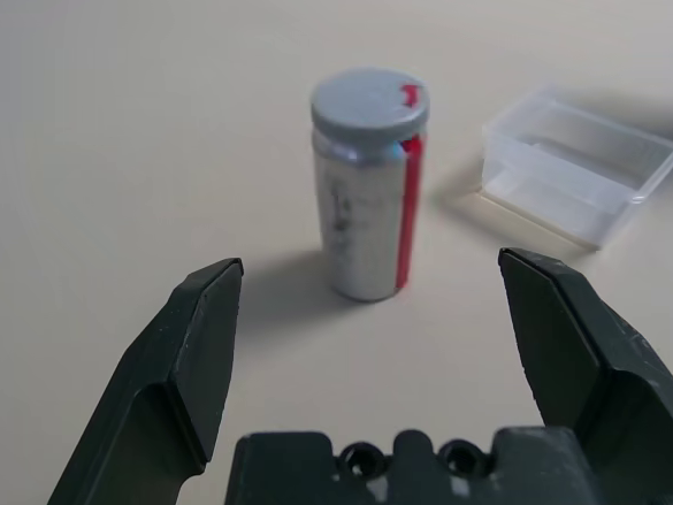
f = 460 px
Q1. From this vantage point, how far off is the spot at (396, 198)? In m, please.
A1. 0.210 metres.

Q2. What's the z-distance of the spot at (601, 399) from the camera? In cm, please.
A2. 7.9 centimetres.

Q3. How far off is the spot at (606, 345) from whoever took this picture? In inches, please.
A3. 3.2 inches.

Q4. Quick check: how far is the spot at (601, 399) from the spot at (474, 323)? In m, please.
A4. 0.177 metres.

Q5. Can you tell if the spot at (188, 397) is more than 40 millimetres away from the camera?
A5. Yes.

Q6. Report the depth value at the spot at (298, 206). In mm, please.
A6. 316 millimetres.

